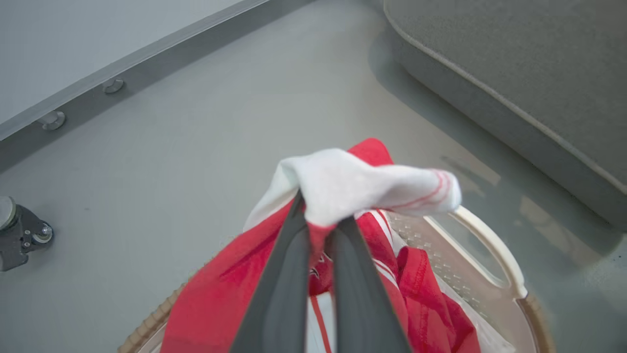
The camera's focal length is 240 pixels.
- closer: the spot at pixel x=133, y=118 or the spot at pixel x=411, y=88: The spot at pixel x=133, y=118.
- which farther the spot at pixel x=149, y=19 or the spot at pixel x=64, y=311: The spot at pixel x=149, y=19.
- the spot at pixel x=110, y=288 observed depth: 0.295 m.
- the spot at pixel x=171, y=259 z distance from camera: 0.313 m.
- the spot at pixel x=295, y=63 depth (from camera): 0.472 m.
